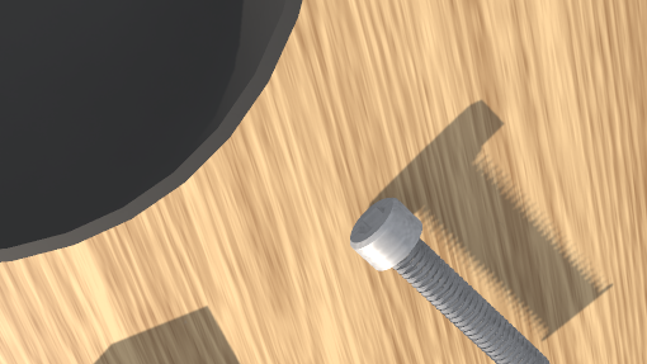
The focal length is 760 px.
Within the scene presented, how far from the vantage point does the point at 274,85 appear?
205 mm

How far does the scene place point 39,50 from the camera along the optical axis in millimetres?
190

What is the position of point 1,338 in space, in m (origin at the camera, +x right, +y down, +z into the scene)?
(-0.098, 0.048, 0.230)

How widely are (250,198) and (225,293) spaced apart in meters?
0.032

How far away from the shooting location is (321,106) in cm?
20.8

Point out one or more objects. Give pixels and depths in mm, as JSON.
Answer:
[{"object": "bolt", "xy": [444, 288], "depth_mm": 216}]

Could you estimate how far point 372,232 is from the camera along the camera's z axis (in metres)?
0.205

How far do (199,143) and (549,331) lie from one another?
143 mm

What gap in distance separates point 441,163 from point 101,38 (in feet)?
0.322

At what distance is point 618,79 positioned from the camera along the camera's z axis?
0.688 feet

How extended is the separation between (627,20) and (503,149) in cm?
4.7

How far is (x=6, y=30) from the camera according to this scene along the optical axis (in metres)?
0.190

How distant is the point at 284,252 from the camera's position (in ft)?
0.735

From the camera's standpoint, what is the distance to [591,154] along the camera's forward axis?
0.714 ft

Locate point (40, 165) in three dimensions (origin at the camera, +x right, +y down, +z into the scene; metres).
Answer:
(-0.065, -0.004, 0.174)
